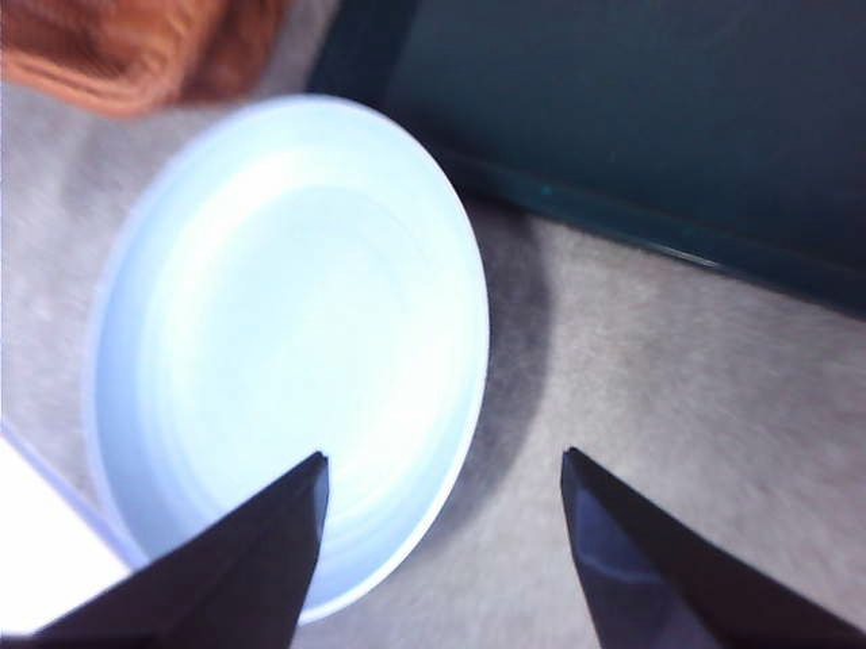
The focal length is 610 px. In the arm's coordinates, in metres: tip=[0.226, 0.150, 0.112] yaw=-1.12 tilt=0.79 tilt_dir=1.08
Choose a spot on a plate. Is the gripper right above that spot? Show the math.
Plate: pixel (292, 300)
Spot straight below the gripper: (582, 472)
Gap right in the image: about -0.124 m
Gap up in the image: about 0.072 m
Image right, in the arm's axes = (cos(yaw), sin(yaw)) = (cos(-1.12), sin(-1.12)) = (0.436, -0.900)
Image up, in the arm's axes = (-sin(yaw), cos(yaw)) = (0.900, 0.436)
Move = gap right * image right + gap up * image up = -0.124 * (0.436, -0.900) + 0.072 * (0.900, 0.436) = (0.011, 0.143) m
Goal = tip + move = (0.226, 0.150) + (0.011, 0.143) = (0.237, 0.293) m
Distance to move = sqrt(0.011^2 + 0.143^2) = 0.143 m
Lined up (within 0.02 m)? 0.143 >= 0.02, so no
